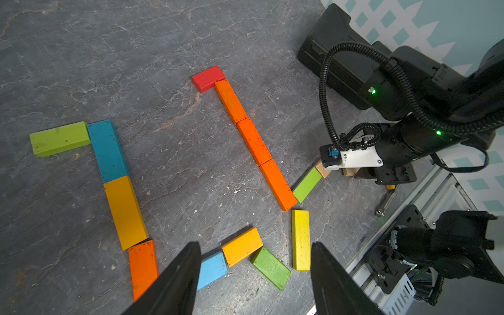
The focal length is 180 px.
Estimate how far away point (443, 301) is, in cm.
35.8
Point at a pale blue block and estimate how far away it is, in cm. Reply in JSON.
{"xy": [212, 271], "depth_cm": 25.0}
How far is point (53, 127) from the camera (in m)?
0.260
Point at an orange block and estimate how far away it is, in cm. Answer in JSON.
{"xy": [270, 169], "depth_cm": 32.6}
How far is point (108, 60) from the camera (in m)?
0.314
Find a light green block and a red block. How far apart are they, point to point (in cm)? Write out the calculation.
Light green block: at (60, 139), depth ≈ 24.5 cm
Red block: at (203, 80), depth ≈ 34.3 cm
Difference in the image plane ≈ 20.7 cm
Depth difference = 34.3 - 24.5 = 9.8 cm
Straight-line distance = √(difference in the image plane² + depth difference²) = √(20.7² + 9.8²) = 22.9 cm
